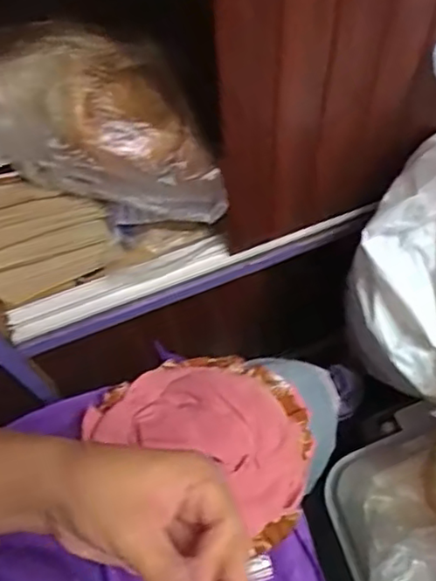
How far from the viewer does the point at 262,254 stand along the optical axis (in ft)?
2.04

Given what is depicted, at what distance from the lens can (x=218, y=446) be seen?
47.2 centimetres

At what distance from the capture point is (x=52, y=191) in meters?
0.53

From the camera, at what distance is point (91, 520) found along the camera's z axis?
293mm

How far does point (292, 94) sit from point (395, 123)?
12.0 centimetres

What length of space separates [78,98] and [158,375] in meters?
0.23

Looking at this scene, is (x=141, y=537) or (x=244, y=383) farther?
(x=244, y=383)

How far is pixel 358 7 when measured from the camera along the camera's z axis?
0.41 metres

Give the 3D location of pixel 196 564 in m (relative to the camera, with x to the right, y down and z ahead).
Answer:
(-0.010, 0.123, 0.276)

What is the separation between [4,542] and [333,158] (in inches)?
15.61

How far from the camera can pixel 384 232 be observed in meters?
0.55

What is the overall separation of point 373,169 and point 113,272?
0.879 ft

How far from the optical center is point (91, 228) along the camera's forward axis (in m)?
0.56

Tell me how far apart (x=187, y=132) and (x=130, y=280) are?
16.6cm

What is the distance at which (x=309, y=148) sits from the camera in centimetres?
52.6

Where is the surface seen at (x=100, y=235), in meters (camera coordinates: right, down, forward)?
(-0.105, -0.050, 0.579)

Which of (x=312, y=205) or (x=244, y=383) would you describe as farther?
(x=312, y=205)

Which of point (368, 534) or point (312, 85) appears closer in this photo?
point (312, 85)

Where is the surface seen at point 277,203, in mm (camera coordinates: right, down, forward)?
(56, -81, 581)

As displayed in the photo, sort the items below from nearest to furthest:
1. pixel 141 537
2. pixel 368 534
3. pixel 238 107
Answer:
pixel 141 537 → pixel 238 107 → pixel 368 534

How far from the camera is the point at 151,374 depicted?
0.52 meters

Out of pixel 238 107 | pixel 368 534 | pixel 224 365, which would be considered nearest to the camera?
pixel 238 107

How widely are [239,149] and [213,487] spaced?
0.29m
